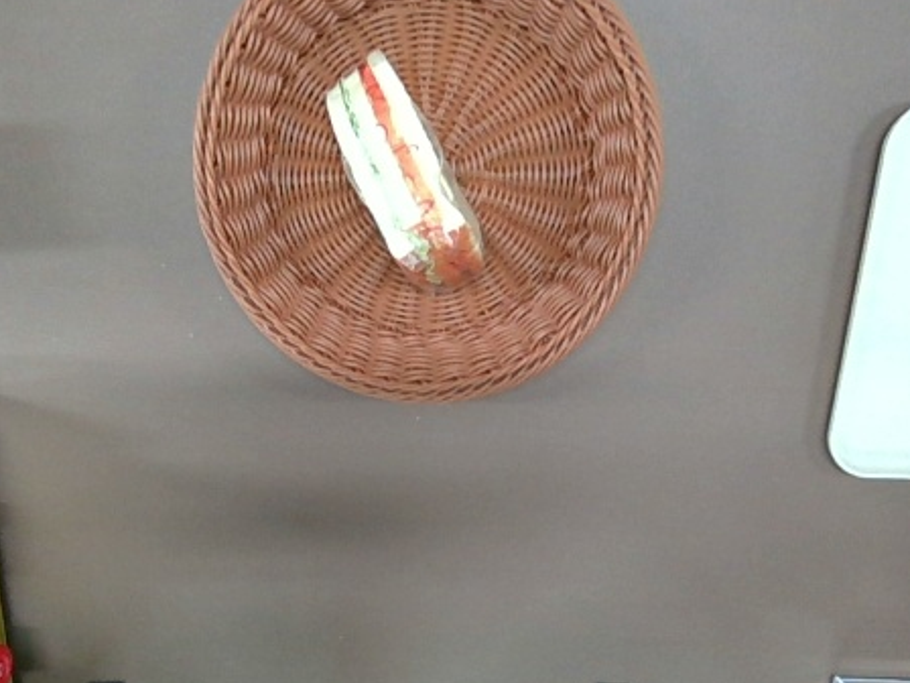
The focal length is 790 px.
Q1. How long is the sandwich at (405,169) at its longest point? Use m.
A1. roughly 0.148 m

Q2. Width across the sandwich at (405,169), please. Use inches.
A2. roughly 2.1 in

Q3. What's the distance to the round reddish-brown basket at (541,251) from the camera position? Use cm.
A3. roughly 54.9 cm

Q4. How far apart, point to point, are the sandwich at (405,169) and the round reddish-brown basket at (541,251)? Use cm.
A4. roughly 13.6 cm

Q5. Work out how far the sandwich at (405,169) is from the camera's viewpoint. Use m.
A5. roughly 0.452 m

